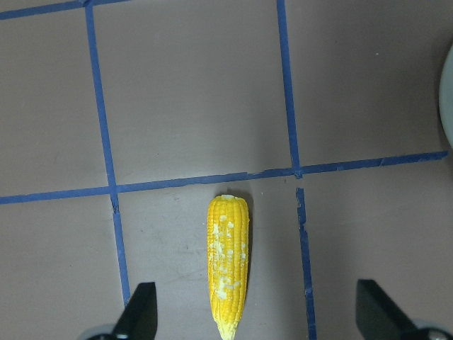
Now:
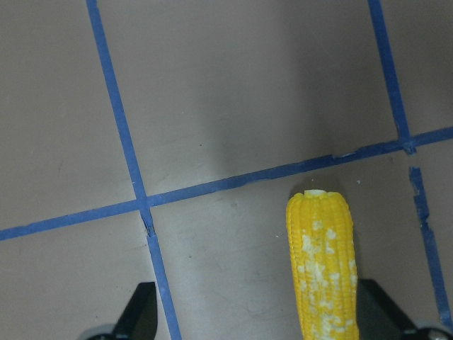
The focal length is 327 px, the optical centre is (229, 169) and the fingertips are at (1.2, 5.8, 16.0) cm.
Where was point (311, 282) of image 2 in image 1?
[215, 255]
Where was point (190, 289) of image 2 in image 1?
[139, 253]
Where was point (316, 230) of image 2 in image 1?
[221, 221]
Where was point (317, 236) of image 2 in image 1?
[221, 225]
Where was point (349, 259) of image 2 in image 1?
[241, 242]
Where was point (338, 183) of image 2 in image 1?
[248, 192]
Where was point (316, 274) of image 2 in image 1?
[218, 250]
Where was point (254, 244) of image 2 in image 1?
[187, 227]
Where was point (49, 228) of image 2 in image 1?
[43, 199]
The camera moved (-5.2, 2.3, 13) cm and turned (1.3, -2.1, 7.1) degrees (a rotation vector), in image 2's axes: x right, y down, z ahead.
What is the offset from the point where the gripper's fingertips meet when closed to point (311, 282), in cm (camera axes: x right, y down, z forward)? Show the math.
In image 1: (215, 255)
Lens distortion: small
Corrected for the turn = (215, 255) rotated by (-1.3, 2.1, -7.1) degrees = (238, 263)
Shift in x = 238 − 311 = -73 px
Pixels from centre = 238 − 229 = 9 px
Depth = (focal length × move right − pixels from centre × move ahead) / shift = (327 × (-5.2) − 9 × 13) / (-73) = (-1700.4 − 117) / (-73) = -1817.4 / (-73) = 24.9 cm
Right of the camera = (x − centre x) × depth / focal length = (311 − 229) × 24.9 / 327 = 6.2 cm
Down from the camera = (y − centre y) × depth / focal length = (282 − 169) × 24.9 / 327 = 8.6 cm
From the fingertips = (right, down, depth) − fingertips = (6.2, 8.6, 24.9) − (1.2, 5.8, 16.0) = (5.0, 2.8, 8.9) cm
Between the fingers? no
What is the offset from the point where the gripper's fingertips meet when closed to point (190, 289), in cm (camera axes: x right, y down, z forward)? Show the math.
In image 1: (139, 253)
Lens distortion: small
Corrected for the turn = (139, 253) rotated by (-1.3, 2.1, -7.1) degrees = (163, 270)
Shift in x = 163 − 190 = -27 px
Pixels from centre = 163 − 229 = -66 px
Depth = (focal length × move right − pixels from centre × move ahead) / shift = (327 × (-5.2) − (-66) × 13) / (-27) = (-1700.4 − (-858)) / (-27) = -842.4 / (-27) = 31.2 cm
Right of the camera = (x − centre x) × depth / focal length = (190 − 229) × 31.2 / 327 = -3.7 cm
Down from the camera = (y − centre y) × depth / focal length = (289 − 169) × 31.2 / 327 = 11.4 cm
From the fingertips = (right, down, depth) − fingertips = (-3.7, 11.4, 31.2) − (1.2, 5.8, 16.0) = (-4.9, 5.6, 15.2) cm
Between the fingers? no
